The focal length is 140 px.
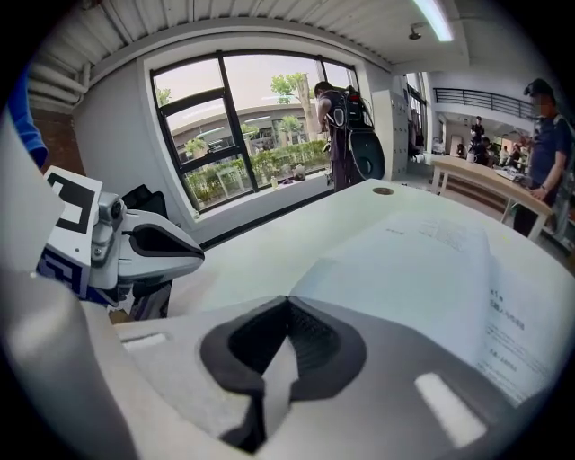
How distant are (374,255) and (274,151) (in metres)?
2.21

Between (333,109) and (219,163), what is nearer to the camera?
(333,109)

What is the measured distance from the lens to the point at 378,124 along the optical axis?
2.01m

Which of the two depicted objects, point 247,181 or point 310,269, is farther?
point 247,181

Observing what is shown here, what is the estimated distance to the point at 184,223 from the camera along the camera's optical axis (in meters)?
1.46

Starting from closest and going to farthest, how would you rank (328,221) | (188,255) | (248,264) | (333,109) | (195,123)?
(188,255) < (248,264) < (328,221) < (333,109) < (195,123)

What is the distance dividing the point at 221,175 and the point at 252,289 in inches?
78.85

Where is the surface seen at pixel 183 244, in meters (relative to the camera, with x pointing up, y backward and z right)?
(-0.021, -0.148, -0.137)

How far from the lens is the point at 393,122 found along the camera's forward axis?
1775mm

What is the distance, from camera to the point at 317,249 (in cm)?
19.0

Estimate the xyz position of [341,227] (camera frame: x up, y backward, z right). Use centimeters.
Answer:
(0.2, -22.1, 8.9)

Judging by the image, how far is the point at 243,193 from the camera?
196.3 cm

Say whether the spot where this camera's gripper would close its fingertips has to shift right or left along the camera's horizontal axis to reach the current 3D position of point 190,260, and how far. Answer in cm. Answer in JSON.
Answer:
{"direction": "left", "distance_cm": 11.6}

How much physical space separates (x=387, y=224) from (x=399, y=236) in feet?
0.12

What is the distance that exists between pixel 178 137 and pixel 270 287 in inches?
83.91

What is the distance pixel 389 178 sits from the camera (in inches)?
94.07

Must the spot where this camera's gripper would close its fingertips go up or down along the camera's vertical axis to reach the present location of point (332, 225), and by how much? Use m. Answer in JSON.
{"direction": "up", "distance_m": 0.060}

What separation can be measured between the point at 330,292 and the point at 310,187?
2173mm

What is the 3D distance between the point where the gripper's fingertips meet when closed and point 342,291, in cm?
6.7

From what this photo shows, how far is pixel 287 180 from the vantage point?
2.11 metres

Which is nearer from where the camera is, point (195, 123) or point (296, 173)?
point (195, 123)

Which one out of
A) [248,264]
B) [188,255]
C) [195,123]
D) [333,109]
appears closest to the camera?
[188,255]

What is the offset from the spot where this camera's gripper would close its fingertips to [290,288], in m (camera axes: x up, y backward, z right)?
(-0.014, -0.038, 0.008)

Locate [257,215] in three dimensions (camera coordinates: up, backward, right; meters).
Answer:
(0.199, -1.928, -0.467)

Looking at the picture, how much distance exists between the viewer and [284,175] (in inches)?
86.33

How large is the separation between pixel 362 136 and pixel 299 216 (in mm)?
1114

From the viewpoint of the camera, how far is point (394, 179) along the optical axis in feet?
7.89
